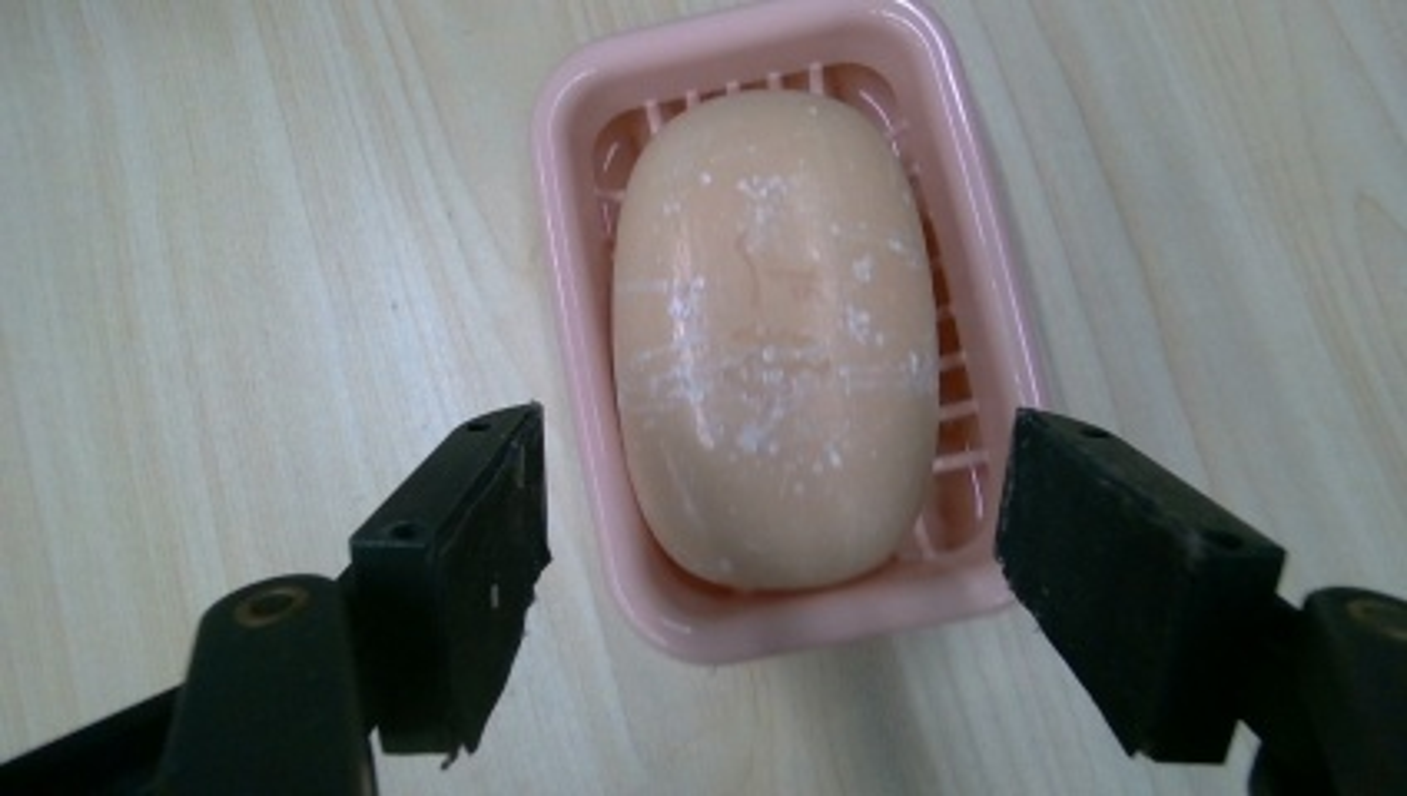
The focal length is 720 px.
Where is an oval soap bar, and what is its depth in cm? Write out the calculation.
Pixel: (774, 330)
Edge pixels: (773, 94), (773, 588)
Span in pixels = 588 - 94 = 494 px
True span ~ 8.8 cm
Distance = focal length * true span / span in pixels = 720 * 8.8 / 494 = 12.8 cm
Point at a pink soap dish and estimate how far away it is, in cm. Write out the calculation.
Pixel: (861, 51)
Edge pixels: (567, 368), (1017, 281)
Span in pixels = sqrt((1017 - 567)**2 + (368 - 281)**2) = 458 px
True span ~ 8.5 cm
Distance = focal length * true span / span in pixels = 720 * 8.5 / 458 = 13.4 cm
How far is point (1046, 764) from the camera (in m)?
0.15
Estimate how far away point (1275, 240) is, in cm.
16.0
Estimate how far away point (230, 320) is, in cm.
17.7
